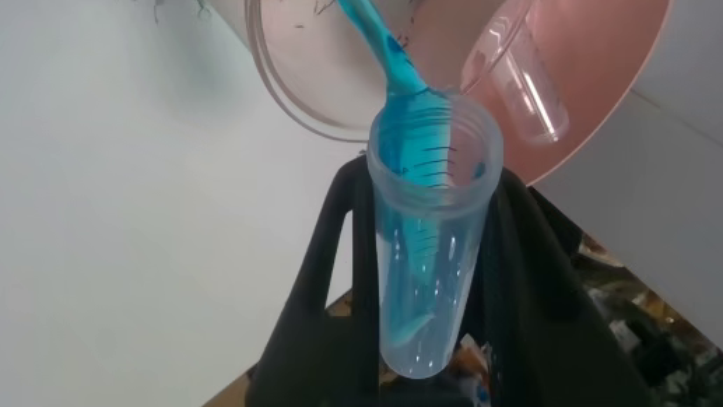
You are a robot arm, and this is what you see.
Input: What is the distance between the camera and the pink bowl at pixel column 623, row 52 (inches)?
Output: Around 9.9 in.
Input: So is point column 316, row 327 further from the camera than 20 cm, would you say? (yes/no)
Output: No.
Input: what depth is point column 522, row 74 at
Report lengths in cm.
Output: Around 26.2 cm.
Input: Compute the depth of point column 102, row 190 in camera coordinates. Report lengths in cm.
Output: Around 21.4 cm.
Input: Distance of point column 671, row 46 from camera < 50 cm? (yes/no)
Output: Yes.
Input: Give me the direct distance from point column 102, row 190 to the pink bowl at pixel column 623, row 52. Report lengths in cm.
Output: Around 28.5 cm.
